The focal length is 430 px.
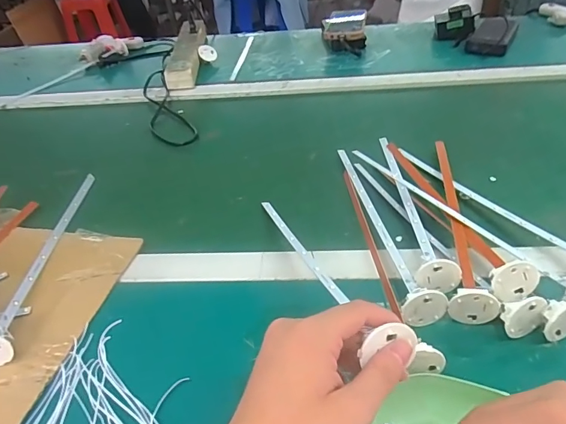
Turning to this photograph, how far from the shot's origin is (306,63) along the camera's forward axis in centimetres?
86.2

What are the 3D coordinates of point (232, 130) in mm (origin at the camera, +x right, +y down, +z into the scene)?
(-79, -127, 677)

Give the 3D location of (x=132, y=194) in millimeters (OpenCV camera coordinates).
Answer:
(-199, -23, 573)

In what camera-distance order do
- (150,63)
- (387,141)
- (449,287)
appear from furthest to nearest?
(150,63) → (387,141) → (449,287)

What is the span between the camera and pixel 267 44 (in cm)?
96.9

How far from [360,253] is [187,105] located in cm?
47.7

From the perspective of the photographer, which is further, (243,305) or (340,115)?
(340,115)

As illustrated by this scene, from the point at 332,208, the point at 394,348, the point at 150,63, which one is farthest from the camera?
the point at 150,63

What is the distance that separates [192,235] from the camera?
1.619 ft

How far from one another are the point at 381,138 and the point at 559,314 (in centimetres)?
35.3

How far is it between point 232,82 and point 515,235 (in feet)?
1.86

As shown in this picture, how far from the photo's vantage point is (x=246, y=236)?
483mm

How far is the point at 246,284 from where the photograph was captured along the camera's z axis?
1.390 feet

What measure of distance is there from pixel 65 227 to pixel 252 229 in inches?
8.71

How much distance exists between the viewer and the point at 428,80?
762mm

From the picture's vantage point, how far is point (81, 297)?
420 mm

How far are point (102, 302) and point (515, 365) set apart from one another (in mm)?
364

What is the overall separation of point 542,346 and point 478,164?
275 millimetres

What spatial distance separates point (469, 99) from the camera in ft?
2.25

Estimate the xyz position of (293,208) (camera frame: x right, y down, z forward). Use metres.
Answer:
(0.013, -0.004, 0.515)

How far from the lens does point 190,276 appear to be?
0.44m

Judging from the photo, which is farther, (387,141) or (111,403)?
(387,141)

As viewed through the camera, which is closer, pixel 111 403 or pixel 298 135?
pixel 111 403
